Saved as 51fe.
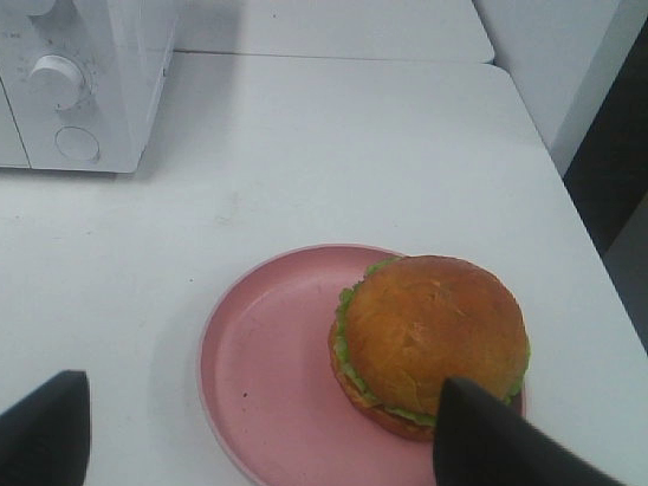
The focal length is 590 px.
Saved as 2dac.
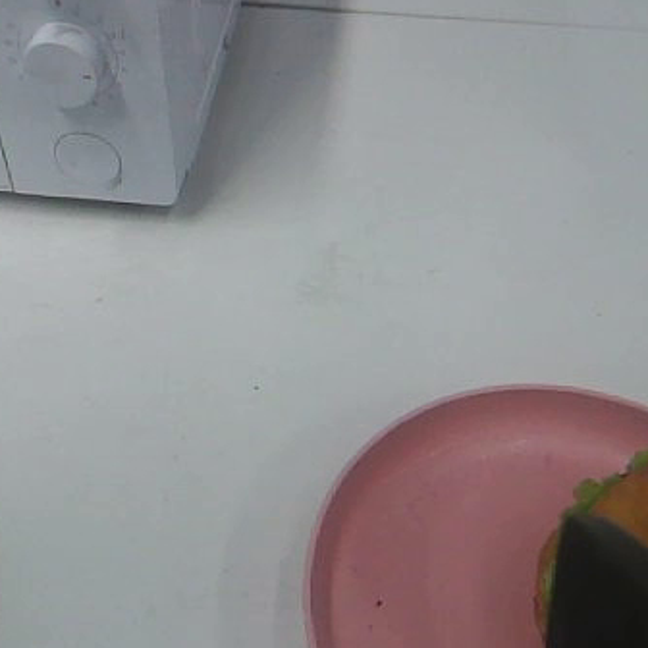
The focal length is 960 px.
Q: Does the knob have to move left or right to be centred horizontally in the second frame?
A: right
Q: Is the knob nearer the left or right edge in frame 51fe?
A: left
